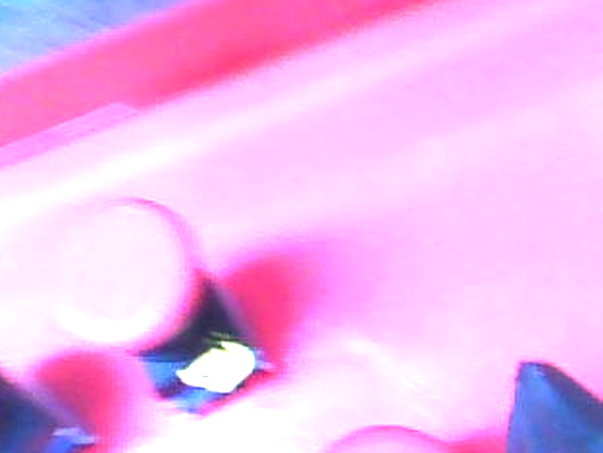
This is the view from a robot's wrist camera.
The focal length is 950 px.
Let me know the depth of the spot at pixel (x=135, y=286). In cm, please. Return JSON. {"result_cm": 21.7}
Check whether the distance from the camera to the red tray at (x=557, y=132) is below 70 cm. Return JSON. {"result": true}
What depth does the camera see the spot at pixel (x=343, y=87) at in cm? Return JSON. {"result_cm": 31.2}
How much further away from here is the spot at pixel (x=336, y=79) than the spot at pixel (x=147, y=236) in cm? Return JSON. {"result_cm": 9.2}
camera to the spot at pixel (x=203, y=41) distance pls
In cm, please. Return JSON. {"result_cm": 29.3}
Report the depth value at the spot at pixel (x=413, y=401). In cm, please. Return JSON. {"result_cm": 27.5}
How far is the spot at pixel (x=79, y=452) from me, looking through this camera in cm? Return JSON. {"result_cm": 28.4}
